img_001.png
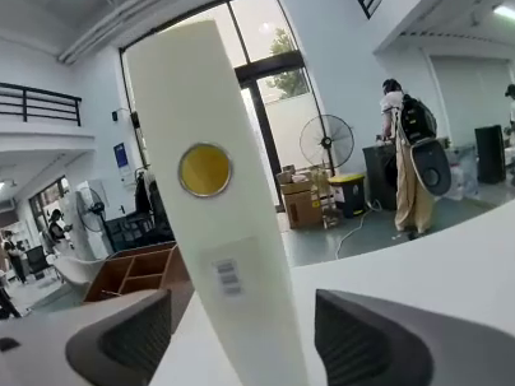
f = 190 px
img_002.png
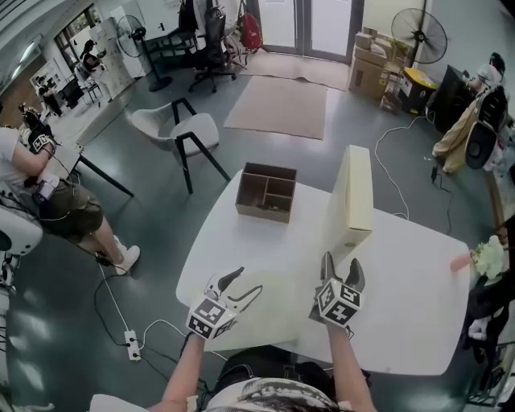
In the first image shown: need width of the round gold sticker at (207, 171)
2.8 centimeters
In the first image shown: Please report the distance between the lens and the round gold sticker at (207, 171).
9.9 centimeters
